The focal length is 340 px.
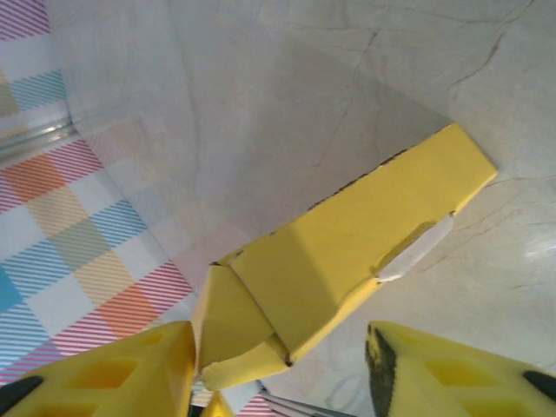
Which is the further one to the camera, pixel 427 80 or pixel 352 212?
pixel 427 80

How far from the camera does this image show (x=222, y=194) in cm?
37.4

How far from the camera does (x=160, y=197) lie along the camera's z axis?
1.790 ft

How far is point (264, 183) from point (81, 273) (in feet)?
1.847

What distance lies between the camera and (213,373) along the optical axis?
3.59 inches

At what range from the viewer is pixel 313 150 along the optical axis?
0.779 feet

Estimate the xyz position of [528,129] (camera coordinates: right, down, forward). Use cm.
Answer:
(10.5, -3.3, 13.9)

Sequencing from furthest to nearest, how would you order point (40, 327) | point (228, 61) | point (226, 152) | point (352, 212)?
point (40, 327)
point (226, 152)
point (228, 61)
point (352, 212)

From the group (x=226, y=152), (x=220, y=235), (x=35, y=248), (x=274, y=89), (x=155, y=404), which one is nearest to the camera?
(x=155, y=404)

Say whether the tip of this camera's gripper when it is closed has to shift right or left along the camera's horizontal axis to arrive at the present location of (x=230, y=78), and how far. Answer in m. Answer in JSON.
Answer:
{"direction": "left", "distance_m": 0.035}

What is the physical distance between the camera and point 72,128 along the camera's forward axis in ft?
2.510

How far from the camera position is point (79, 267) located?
0.691 meters

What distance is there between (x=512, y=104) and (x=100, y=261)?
748 mm

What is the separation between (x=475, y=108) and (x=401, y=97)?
3.5 cm

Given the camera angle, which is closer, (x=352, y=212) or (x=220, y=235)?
(x=352, y=212)

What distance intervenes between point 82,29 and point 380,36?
0.421m

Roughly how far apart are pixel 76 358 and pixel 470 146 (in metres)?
0.166

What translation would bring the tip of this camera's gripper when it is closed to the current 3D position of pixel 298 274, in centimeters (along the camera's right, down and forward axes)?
(0.6, -1.6, 0.8)

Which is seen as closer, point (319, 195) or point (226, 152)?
point (319, 195)

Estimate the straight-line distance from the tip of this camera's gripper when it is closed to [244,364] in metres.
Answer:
0.011

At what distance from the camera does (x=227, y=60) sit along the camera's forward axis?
255mm

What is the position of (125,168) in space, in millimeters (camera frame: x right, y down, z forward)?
(-264, -73, 605)

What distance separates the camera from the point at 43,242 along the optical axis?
68.1 cm

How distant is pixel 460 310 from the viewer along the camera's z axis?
8.46 inches

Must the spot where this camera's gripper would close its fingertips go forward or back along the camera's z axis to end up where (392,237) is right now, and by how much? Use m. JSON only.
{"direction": "forward", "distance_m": 0.023}

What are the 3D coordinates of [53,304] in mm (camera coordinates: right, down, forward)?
(-424, 182, 651)
